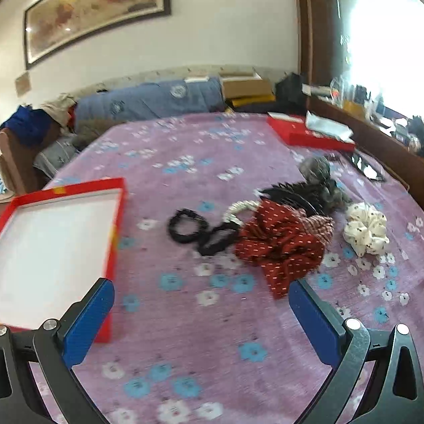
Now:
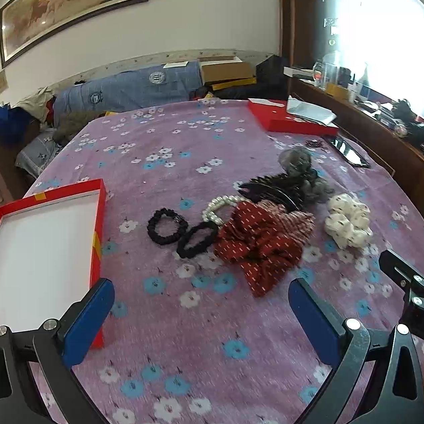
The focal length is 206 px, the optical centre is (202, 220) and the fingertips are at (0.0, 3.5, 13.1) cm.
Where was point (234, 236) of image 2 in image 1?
[256, 236]
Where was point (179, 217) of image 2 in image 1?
[200, 218]
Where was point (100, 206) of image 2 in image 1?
[120, 204]
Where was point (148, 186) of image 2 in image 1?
[169, 188]
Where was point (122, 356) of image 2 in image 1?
[129, 352]
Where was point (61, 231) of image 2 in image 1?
[77, 225]
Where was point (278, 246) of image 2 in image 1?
[301, 243]
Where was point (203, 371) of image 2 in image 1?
[216, 373]
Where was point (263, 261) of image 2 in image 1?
[285, 260]
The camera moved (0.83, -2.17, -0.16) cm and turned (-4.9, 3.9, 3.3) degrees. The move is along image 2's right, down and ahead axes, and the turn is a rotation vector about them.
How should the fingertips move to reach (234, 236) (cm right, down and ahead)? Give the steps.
Match in image 1: (256, 236)
Lens distortion: small
With the camera's turn undone = (256, 236) rotated by (4.9, -3.9, -3.3) degrees = (241, 216)
Disparity in y = 216 - 236 = -20 px
Pixels from centre = 216 - 220 = -4 px
Depth = (focal length * move down - pixels from centre * move ahead) / disparity = (206 * (-2.17) - (-4) * (-0.16)) / (-20) = (-447.02 - 0.64) / (-20) = -447.66 / (-20) = 22.4 cm
Right of the camera ~ 3.5 cm
Down from the camera ~ 1.9 cm
Offset = (right, down, depth) - fingertips = (3.5, 1.9, 22.4) - (0.0, 3.5, 13.1) = (3.5, -1.6, 9.3) cm
Between the fingers? no
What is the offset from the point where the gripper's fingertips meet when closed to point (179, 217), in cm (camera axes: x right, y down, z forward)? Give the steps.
Match in image 1: (200, 218)
Lens distortion: small
With the camera's turn undone = (200, 218) rotated by (4.9, -3.9, -3.3) degrees = (185, 201)
Disparity in y = 201 - 217 = -16 px
Pixels from centre = 201 - 220 = -19 px
Depth = (focal length * move down - pixels from centre * move ahead) / disparity = (206 * (-2.17) - (-19) * (-0.16)) / (-16) = (-447.02 - 3.04) / (-16) = -450.06 / (-16) = 28.1 cm
Right of the camera = (x - centre x) * depth / focal length = (179 - 202) * 28.1 / 206 = -3.1 cm
Down from the camera = (y - centre y) * depth / focal length = (217 - 220) * 28.1 / 206 = -0.4 cm
Offset = (right, down, depth) - fingertips = (-3.1, -0.4, 28.1) - (0.0, 3.5, 13.1) = (-3.1, -3.9, 15.0) cm
Between the fingers? no
